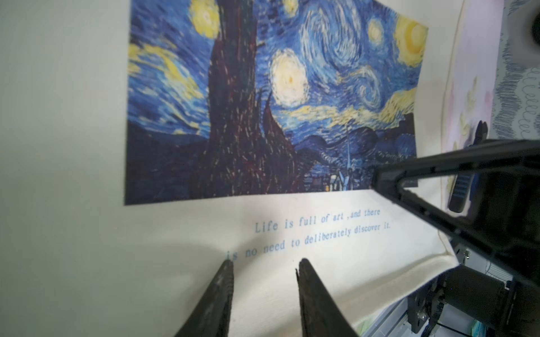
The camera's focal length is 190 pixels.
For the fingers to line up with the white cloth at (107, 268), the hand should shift 6 centimeters left.
